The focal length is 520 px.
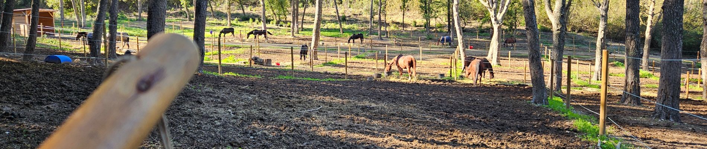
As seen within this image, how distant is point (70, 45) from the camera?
25188mm

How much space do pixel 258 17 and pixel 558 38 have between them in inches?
1911

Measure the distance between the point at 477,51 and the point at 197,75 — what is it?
1119 inches

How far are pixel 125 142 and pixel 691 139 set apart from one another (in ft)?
33.3

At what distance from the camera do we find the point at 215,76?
12.3m

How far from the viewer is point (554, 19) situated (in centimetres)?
1581

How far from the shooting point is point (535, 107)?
12.2 metres

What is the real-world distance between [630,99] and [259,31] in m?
29.9

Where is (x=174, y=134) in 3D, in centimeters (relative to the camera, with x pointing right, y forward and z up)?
(-223, 644, -75)

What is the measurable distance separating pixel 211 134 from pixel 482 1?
19.5 metres

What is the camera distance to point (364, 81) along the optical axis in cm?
1705

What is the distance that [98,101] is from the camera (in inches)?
31.7

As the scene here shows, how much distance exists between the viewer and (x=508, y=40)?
1636 inches

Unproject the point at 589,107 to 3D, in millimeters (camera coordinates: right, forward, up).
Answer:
(6023, 13203, -831)

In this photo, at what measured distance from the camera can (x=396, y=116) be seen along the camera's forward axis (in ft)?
31.9

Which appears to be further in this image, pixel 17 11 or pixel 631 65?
pixel 17 11

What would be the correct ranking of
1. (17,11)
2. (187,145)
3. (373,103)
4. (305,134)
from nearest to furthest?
(187,145)
(305,134)
(373,103)
(17,11)

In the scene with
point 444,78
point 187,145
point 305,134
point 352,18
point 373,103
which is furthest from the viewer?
point 352,18

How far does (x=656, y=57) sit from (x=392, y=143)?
37383 mm

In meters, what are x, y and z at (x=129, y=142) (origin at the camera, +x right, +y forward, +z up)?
(-0.36, 0.82, -0.11)

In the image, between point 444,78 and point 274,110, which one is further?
point 444,78

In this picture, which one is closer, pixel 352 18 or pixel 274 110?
pixel 274 110

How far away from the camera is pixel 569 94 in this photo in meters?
11.4
